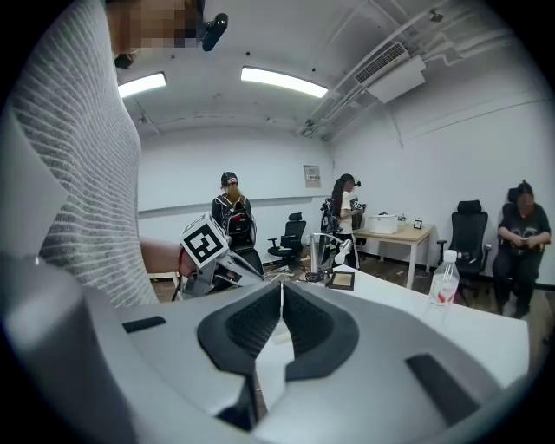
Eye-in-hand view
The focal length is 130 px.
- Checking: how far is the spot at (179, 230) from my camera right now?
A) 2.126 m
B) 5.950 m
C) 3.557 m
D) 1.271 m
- A
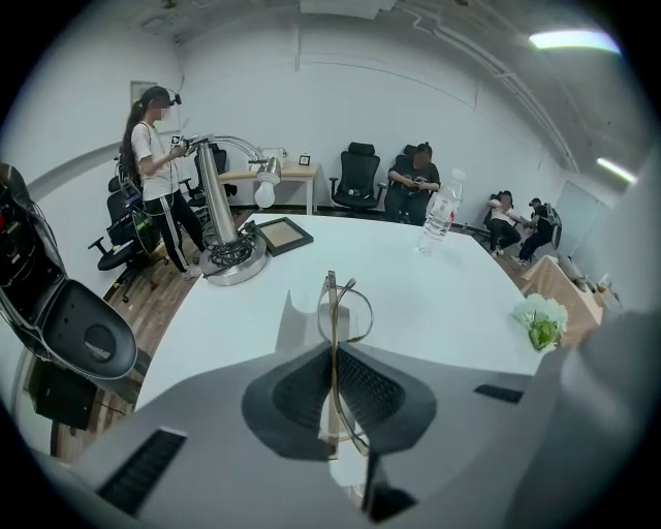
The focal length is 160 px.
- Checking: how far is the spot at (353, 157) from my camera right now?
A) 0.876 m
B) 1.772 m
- B
